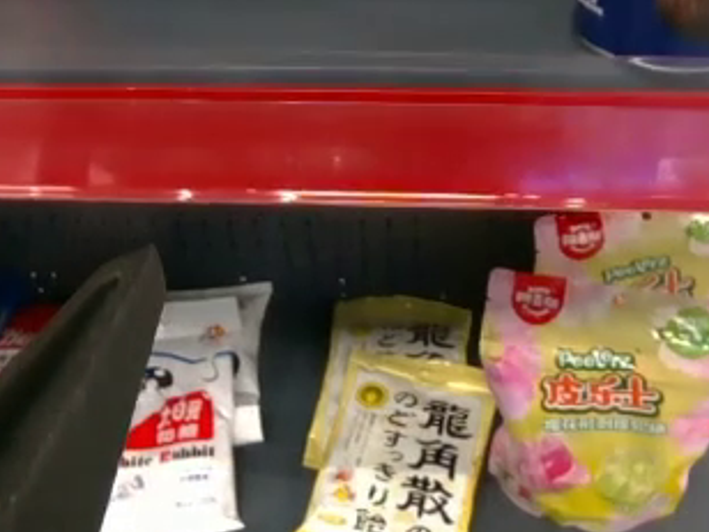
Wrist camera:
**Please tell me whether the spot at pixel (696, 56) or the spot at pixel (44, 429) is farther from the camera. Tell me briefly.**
Farther: the spot at pixel (696, 56)

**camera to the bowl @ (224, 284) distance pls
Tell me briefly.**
I can't answer that: there isn't a bowl in the photo.

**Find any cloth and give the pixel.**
No cloth in view, so I can't say.

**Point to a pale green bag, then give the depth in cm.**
(613, 381), 50.2 cm

